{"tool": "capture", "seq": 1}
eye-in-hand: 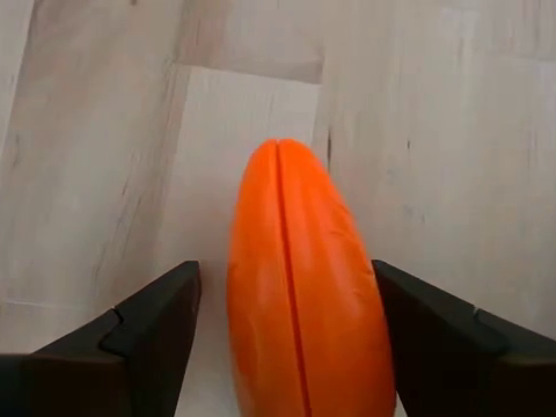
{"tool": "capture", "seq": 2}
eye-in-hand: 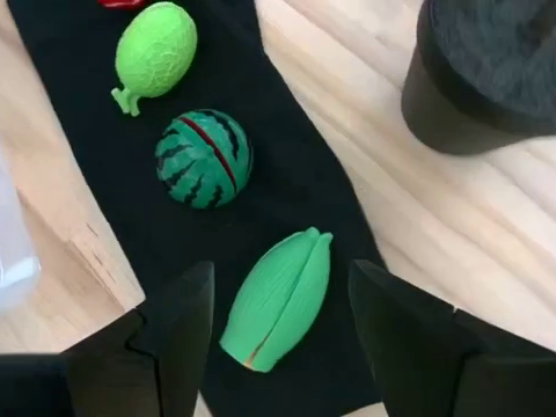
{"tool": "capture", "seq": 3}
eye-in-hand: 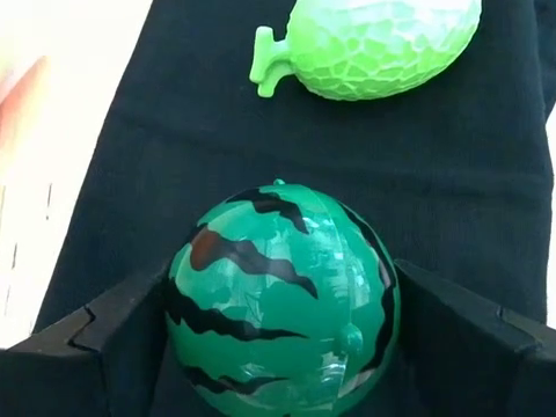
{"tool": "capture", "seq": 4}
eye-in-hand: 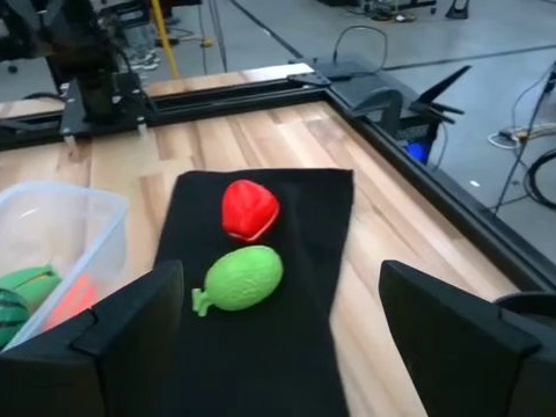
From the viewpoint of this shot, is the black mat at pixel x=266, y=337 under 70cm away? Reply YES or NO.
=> YES
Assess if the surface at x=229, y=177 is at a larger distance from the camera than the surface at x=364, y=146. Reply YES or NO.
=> NO
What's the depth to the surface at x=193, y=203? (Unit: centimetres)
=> Its depth is about 43.2cm.
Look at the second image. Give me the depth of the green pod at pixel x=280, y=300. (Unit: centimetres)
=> Close to 22.1cm.
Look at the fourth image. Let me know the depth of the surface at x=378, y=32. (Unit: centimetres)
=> I'd estimate 372.8cm.
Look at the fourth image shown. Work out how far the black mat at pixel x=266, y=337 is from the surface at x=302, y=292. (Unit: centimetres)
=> They're about 5.0cm apart.
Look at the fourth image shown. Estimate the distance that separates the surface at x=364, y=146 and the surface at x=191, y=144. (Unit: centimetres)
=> I get 24.8cm.
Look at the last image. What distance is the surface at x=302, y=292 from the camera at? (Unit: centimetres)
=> Estimated at 32.6cm.
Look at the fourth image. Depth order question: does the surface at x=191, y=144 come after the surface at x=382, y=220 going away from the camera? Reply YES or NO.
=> YES
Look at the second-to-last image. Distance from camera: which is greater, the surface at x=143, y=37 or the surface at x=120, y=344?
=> It's the surface at x=143, y=37.
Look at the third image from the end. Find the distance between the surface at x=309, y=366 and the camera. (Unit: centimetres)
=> Close to 24.1cm.
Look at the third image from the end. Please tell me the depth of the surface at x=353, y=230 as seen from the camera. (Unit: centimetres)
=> Around 25.9cm.
